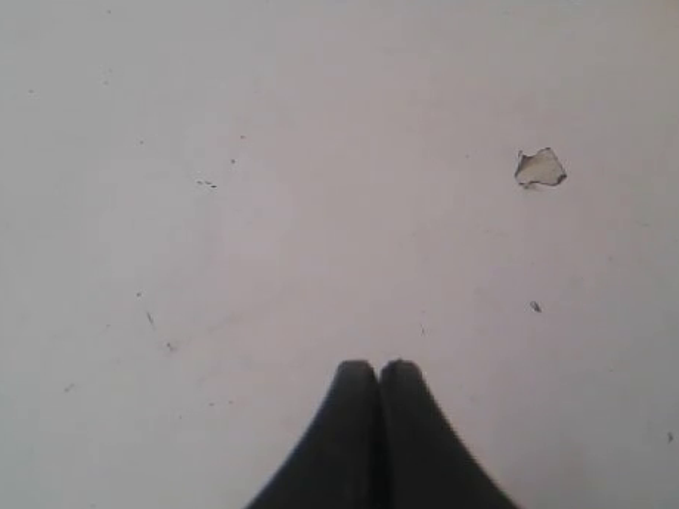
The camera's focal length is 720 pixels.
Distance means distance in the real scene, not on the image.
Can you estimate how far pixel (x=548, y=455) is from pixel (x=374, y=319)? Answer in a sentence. Pixel (x=374, y=319) and pixel (x=548, y=455) are 7.4 cm apart.
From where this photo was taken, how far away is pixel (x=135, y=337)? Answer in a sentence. The distance between the lens and pixel (x=135, y=337) is 26.9 cm.
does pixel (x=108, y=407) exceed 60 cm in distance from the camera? No
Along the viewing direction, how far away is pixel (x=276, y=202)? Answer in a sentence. The camera's distance to pixel (x=276, y=202) comes out to 30.4 cm.
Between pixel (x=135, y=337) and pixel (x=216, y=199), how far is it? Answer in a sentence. The straight-line distance between pixel (x=216, y=199) and pixel (x=135, y=337) is 7.0 cm.
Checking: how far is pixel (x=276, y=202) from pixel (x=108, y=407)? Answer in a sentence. The 3D distance between pixel (x=276, y=202) and pixel (x=108, y=407) comes to 10.3 cm.
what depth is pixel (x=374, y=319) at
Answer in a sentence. The camera's distance to pixel (x=374, y=319) comes out to 26.2 cm.
